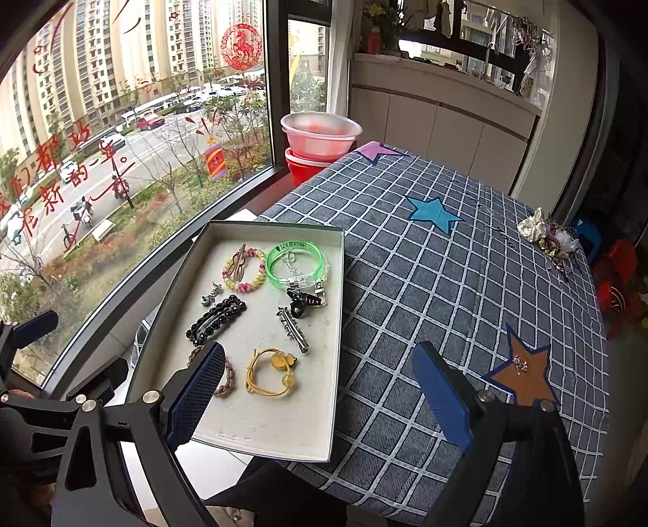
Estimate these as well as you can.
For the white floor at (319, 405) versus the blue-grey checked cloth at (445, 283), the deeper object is the blue-grey checked cloth.
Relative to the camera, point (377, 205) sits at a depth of 44.0 centimetres.
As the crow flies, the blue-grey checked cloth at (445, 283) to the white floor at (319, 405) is 23.8 centimetres.
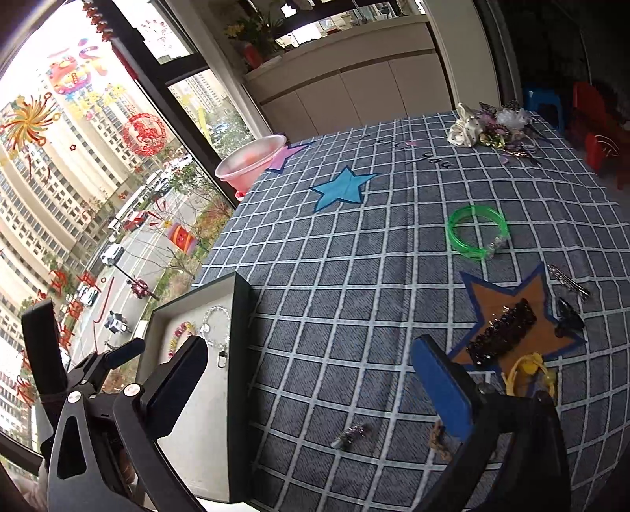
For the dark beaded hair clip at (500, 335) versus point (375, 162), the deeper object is point (375, 162).
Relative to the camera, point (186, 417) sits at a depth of 23.9 centimetres.
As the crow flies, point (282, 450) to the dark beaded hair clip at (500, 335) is 22.2 centimetres.
